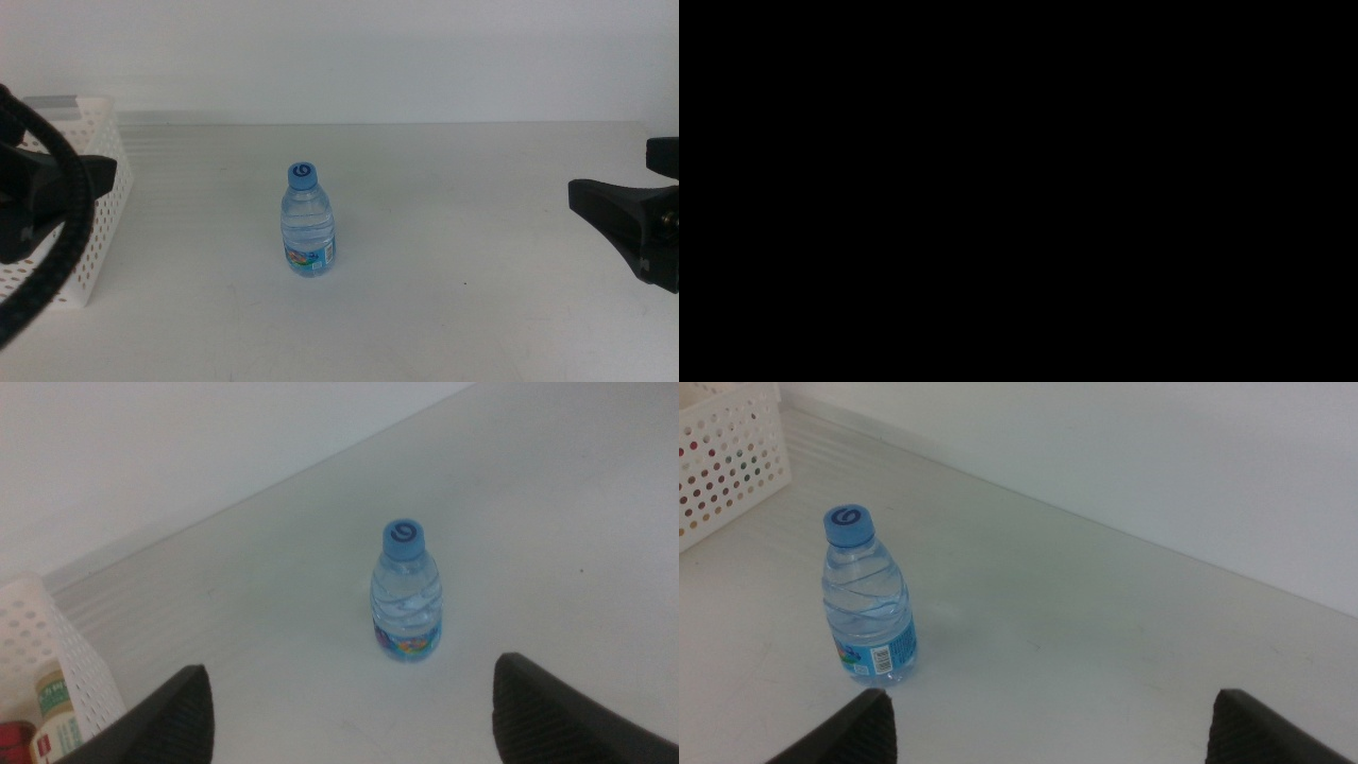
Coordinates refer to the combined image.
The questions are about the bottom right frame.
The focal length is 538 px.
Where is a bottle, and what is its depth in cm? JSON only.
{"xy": [869, 605], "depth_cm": 39.7}
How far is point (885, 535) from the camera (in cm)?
63.3
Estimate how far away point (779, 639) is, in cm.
51.3
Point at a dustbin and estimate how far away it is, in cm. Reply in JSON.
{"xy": [711, 449], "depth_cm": 55.1}
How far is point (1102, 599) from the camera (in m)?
0.570
